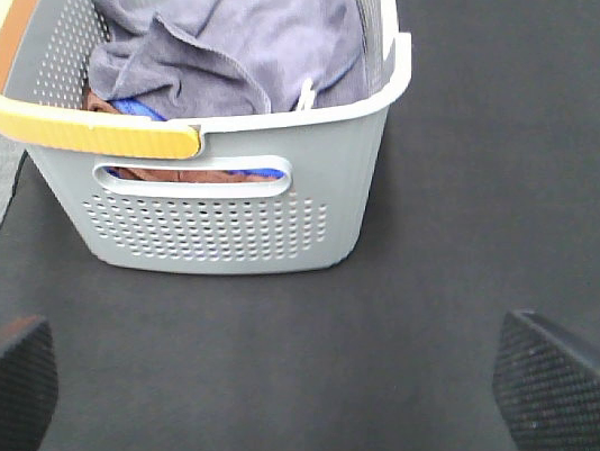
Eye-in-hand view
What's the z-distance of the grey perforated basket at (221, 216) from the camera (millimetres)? Roughly 374 mm
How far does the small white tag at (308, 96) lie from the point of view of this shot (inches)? Roughly 18.5 in
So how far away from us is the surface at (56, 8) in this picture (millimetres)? Roughly 416 mm
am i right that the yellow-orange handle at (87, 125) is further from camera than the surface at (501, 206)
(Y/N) N
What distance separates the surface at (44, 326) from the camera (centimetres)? Roughly 11.4 cm
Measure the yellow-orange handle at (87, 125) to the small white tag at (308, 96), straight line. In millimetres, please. Roughly 223 mm
